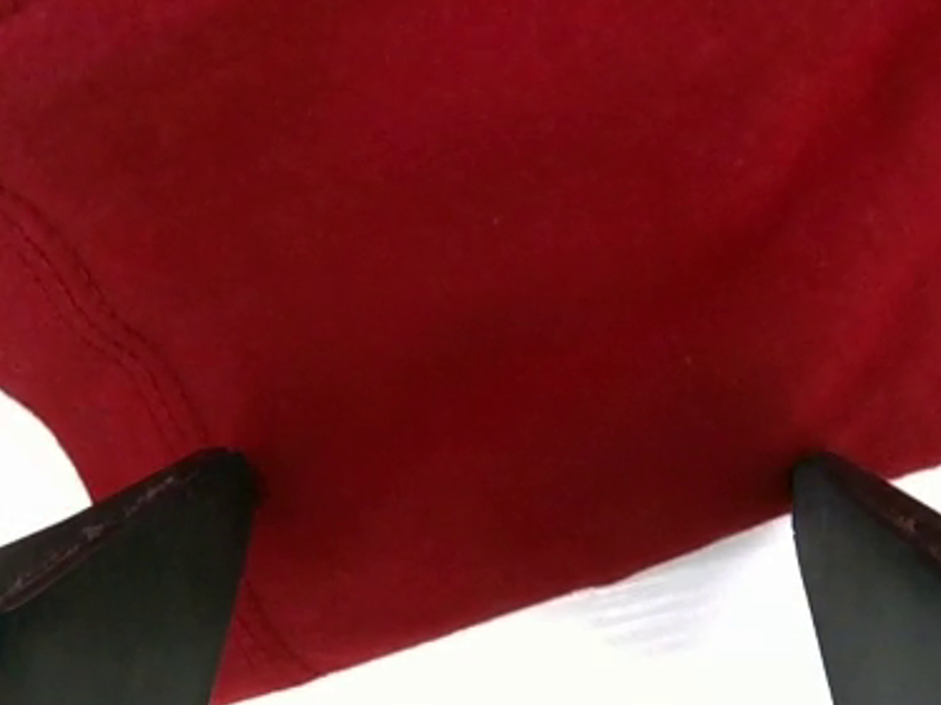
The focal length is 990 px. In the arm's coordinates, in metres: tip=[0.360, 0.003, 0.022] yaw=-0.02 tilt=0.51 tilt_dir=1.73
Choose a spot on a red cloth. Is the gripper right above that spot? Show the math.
Red cloth: pixel (528, 144)
Where the gripper would land: (520, 467)
Gap right in the image ≈ 0.002 m
Gap up in the image ≈ 0.050 m
Image right, in the arm's axes = (cos(yaw), sin(yaw)) = (cos(-0.02), sin(-0.02)) = (1.000, -0.020)
Image up, in the arm's axes = (-sin(yaw), cos(yaw)) = (0.020, 1.000)
Move = gap right · image right + gap up · image up = 0.002 · (1.000, -0.020) + 0.050 · (0.020, 1.000) = (0.003, 0.050) m
Target = tip + move = (0.360, 0.003) + (0.003, 0.050) = (0.363, 0.053) m
Length of the move = √(0.003² + 0.050²) = 0.050 m
Lined up (within 0.02 m)? 0.050 ≥ 0.02, so no
